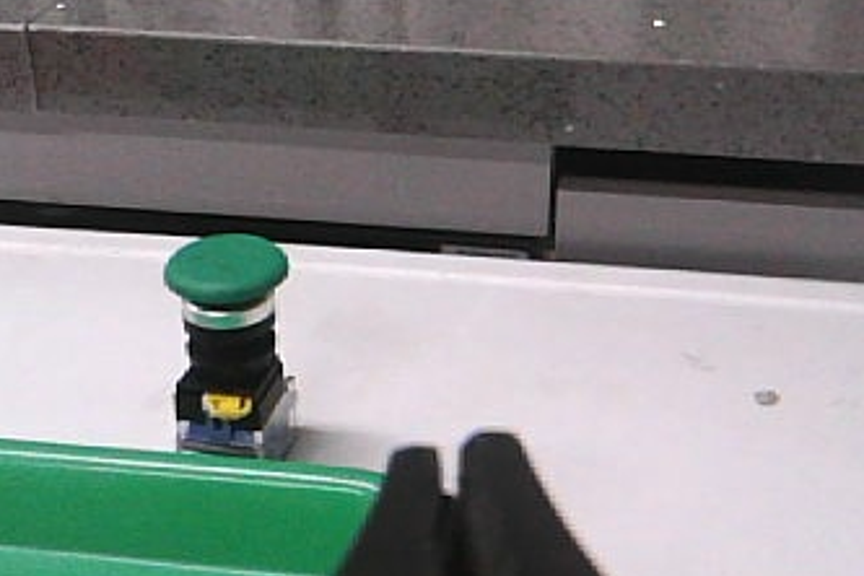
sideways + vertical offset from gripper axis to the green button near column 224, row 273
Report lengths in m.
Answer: 0.072 to the left and 0.091 down
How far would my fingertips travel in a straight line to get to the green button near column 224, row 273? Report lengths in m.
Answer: 0.283
